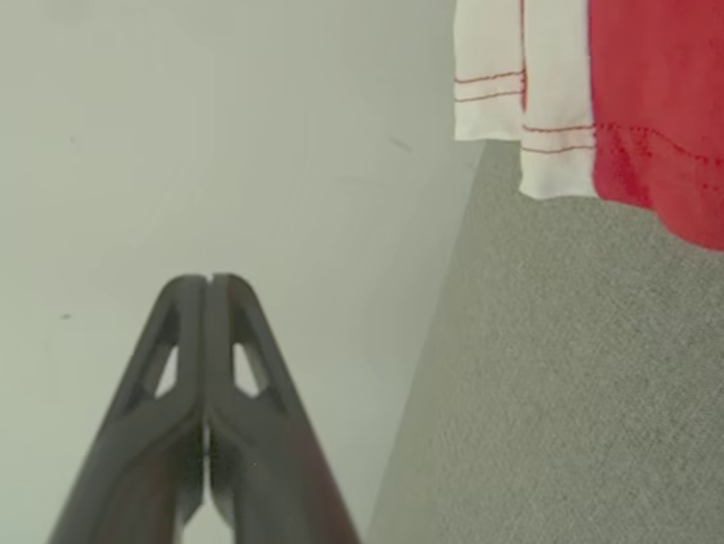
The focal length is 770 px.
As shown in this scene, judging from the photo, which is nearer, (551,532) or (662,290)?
(662,290)

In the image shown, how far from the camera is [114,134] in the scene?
51.4 cm

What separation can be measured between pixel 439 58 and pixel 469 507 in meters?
0.283

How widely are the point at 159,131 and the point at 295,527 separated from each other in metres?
0.485

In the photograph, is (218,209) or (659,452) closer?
(659,452)

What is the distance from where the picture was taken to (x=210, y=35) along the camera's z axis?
485mm

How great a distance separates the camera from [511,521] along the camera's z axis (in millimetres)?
348

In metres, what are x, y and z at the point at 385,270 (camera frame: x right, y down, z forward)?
(0.017, -0.002, 0.608)

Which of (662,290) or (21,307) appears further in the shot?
(21,307)

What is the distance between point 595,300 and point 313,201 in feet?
0.980

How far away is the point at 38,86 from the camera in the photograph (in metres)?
0.488

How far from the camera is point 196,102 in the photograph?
1.671 feet

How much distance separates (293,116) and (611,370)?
308 millimetres

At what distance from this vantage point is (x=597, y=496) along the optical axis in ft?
0.938

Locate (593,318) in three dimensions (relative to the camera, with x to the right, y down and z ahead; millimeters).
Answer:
(83, 16, 300)

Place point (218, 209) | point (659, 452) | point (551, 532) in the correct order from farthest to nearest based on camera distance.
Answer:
point (218, 209)
point (551, 532)
point (659, 452)

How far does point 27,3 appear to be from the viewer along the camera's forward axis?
45.6 centimetres

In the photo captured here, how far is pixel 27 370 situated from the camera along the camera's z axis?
0.618m

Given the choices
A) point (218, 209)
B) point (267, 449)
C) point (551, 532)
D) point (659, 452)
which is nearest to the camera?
point (267, 449)

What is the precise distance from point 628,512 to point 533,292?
0.112m

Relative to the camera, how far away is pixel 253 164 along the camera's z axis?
0.543m

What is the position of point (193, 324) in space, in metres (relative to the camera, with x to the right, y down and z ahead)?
(-0.021, 0.007, 0.093)

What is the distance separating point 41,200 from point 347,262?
0.777 ft
